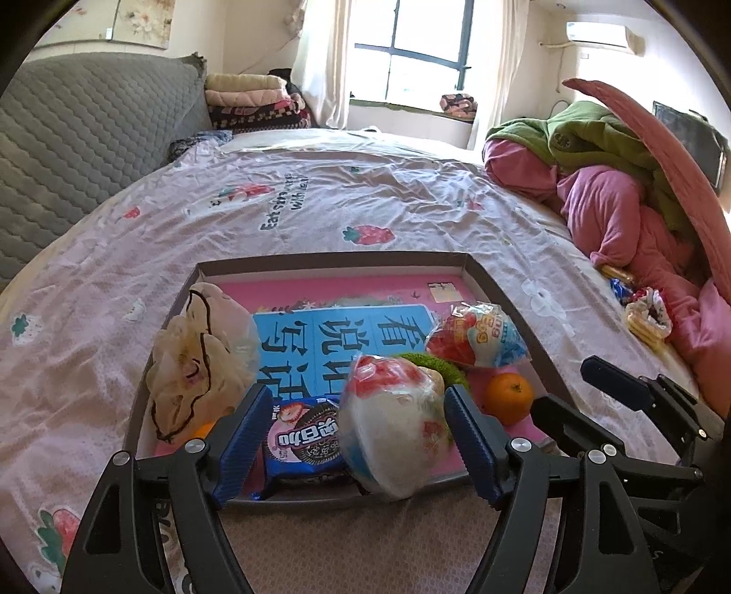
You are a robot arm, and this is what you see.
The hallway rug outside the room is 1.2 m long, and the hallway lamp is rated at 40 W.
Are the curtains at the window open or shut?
Open
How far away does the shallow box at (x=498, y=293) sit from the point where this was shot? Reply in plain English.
Close to 255mm.
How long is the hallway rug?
The hallway rug is 1.2 m long.
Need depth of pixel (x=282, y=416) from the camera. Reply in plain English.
It's about 151mm away.
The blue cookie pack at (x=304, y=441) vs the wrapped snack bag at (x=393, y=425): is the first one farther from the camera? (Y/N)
Y
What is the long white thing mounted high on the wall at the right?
An air conditioner
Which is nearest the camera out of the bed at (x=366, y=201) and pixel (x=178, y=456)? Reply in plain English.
Pixel (x=178, y=456), by the look of it.
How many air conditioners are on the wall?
There is one air conditioner on the wall.
